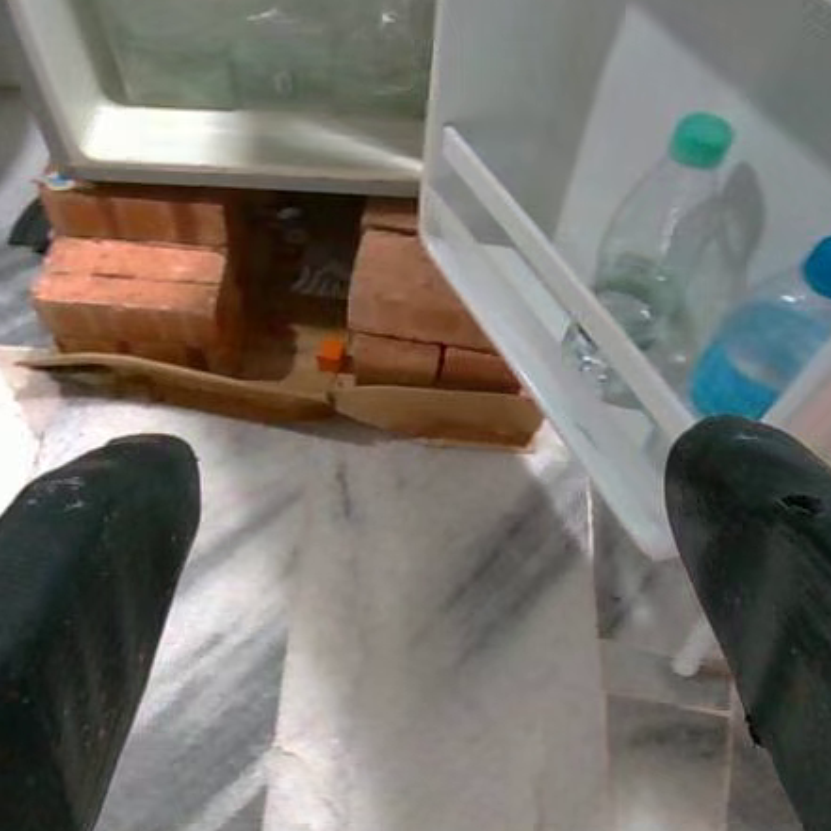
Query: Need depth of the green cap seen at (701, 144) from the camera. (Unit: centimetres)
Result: 38.7 centimetres
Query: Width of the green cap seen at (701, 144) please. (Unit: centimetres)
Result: 2.9 centimetres
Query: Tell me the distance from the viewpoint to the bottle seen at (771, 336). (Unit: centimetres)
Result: 36.9 centimetres
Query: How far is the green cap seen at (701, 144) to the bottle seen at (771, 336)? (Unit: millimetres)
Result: 106 millimetres
